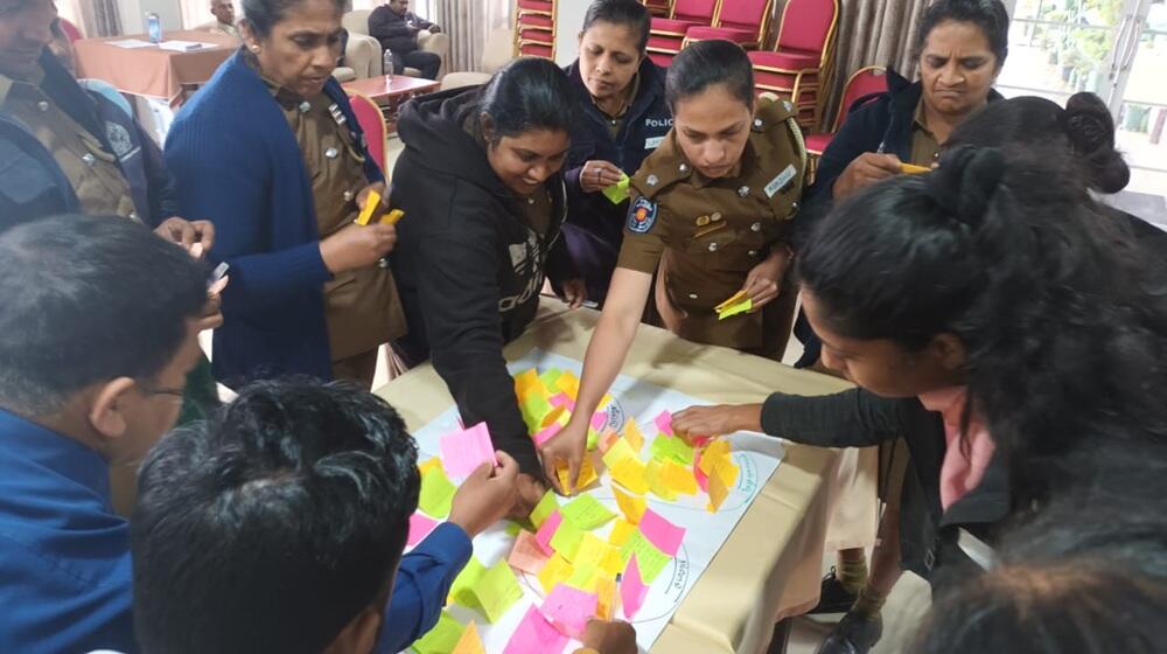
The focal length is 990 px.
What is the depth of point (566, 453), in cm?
169.7
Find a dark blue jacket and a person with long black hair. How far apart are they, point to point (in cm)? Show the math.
Dark blue jacket: at (257, 222), depth ~ 184.4 cm
Person with long black hair: at (483, 237), depth ~ 180.6 cm
Gap in the image plane ~ 42.6 cm
Depth gap = 184.4 - 180.6 = 3.8 cm
Distance = sqrt(gap in the image plane**2 + depth gap**2) = sqrt(42.6**2 + 3.8**2) = 42.8 cm
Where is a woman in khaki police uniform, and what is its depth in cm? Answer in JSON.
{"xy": [703, 227], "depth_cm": 209.9}
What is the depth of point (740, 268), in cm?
220.3
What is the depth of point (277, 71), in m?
1.858
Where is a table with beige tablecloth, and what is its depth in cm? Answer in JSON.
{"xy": [154, 63], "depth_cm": 474.1}
